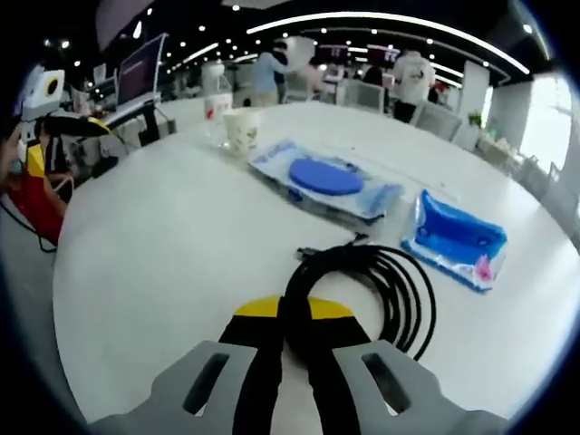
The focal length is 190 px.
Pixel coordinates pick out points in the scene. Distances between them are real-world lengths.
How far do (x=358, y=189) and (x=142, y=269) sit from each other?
0.258 meters

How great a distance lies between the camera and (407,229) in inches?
6.27

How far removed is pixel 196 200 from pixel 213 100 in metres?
0.215

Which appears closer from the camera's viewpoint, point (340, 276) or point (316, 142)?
point (340, 276)

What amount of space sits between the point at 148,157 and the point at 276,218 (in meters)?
0.405

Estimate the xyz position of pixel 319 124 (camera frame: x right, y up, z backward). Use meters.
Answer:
(0.073, 0.257, -0.508)

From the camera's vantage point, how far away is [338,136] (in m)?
0.427

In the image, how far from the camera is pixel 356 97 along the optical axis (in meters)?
1.893

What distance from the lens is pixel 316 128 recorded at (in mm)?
472

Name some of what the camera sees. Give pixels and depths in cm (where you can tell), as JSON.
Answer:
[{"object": "cable", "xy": [372, 276]}, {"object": "counter", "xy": [163, 254], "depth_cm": 15.6}]

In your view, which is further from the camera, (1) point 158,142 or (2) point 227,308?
(1) point 158,142

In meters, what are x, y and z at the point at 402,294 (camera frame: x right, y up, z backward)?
(0.086, -0.064, -0.124)

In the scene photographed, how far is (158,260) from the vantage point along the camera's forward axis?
149 mm

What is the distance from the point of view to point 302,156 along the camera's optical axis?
301 mm

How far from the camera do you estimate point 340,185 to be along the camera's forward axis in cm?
23.1

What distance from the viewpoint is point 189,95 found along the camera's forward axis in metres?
3.610

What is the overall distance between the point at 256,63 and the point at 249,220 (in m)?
3.079
